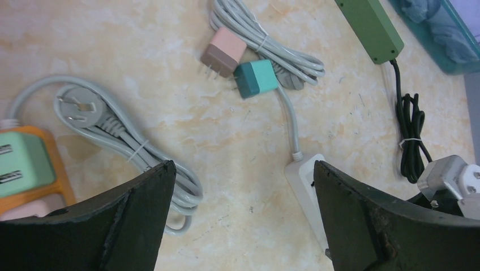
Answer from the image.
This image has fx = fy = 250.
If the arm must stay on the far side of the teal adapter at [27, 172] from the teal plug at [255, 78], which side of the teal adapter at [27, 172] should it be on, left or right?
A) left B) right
A)
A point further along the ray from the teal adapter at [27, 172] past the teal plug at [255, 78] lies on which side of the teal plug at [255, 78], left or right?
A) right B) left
A)
